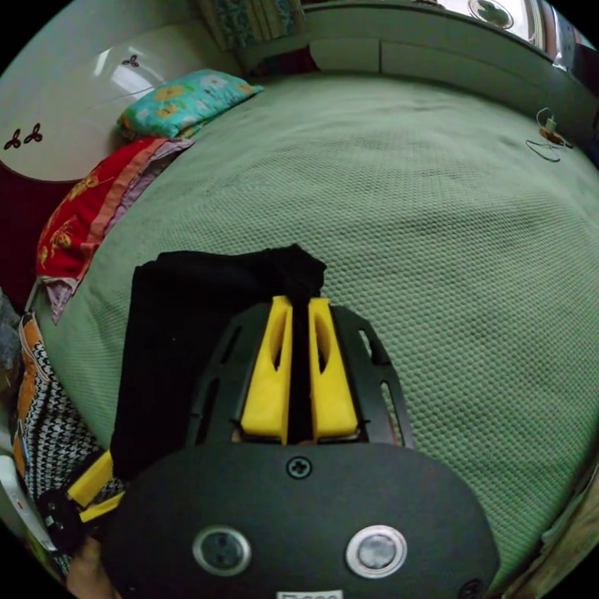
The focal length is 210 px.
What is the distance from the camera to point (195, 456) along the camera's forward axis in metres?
0.044

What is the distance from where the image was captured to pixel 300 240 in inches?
10.31

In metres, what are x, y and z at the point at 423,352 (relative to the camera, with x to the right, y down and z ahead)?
(0.119, 0.051, 0.180)

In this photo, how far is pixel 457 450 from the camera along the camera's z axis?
0.434 ft

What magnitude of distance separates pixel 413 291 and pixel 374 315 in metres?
0.051

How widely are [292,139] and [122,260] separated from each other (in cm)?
45.1

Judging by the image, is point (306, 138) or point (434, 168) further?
point (306, 138)

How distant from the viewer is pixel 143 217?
41.8 centimetres

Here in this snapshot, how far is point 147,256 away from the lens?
0.331 meters

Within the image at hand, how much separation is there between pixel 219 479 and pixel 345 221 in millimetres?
276

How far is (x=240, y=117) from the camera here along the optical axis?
1.972 ft

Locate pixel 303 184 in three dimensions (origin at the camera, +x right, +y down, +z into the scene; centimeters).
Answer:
(0.5, -18.0, 31.0)

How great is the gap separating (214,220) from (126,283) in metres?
0.203

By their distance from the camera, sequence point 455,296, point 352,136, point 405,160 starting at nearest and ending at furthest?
1. point 455,296
2. point 405,160
3. point 352,136

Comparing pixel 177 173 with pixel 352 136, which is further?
pixel 177 173

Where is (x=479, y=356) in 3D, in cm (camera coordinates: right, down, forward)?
(18.0, 5.6, 16.3)

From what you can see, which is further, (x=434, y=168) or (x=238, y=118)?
(x=238, y=118)

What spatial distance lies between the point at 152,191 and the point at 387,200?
60.4 cm

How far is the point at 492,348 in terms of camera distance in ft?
0.527

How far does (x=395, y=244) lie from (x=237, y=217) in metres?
0.228

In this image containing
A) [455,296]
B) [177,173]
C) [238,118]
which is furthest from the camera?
[238,118]

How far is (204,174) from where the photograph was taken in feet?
1.404

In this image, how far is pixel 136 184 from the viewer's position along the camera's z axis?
487 mm
